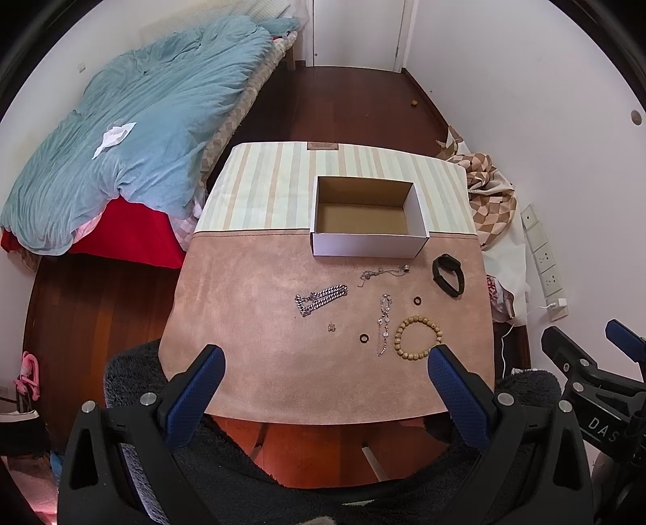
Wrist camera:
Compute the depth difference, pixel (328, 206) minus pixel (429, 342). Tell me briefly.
Roughly 3.9 inches farther from the camera.
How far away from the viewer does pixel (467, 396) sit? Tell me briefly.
2.9 inches.
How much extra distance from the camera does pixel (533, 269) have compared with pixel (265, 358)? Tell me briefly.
13.3 inches more distance.
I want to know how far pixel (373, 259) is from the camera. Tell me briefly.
Approximately 16.4 inches.
